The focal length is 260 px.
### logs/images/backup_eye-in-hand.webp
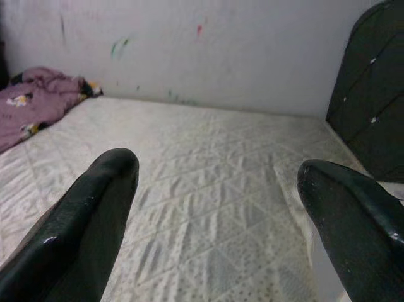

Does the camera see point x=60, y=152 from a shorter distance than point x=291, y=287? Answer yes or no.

no

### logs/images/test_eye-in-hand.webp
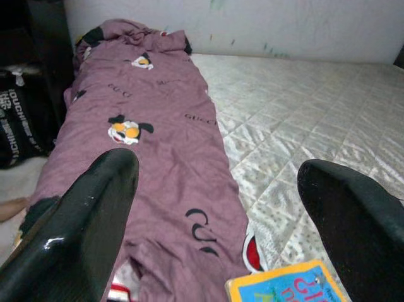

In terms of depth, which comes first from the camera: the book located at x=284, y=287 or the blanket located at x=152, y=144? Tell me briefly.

I'd say the book.

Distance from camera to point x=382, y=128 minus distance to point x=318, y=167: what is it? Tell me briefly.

Just about 31.1 inches.

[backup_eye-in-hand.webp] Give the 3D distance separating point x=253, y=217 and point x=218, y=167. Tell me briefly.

approx 9.8 inches

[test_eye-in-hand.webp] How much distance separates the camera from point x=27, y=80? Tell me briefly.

I'd estimate 36.6 inches.

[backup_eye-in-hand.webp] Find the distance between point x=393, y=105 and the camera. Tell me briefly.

About 31.4 inches from the camera.

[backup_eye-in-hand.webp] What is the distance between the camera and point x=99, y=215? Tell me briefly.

That's 2.6 inches.

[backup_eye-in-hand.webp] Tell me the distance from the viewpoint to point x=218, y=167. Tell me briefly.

Estimated at 34.3 inches.

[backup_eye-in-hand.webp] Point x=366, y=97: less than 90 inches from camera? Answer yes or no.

yes

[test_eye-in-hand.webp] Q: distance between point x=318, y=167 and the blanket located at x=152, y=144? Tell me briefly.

Somewhere around 22.4 inches.

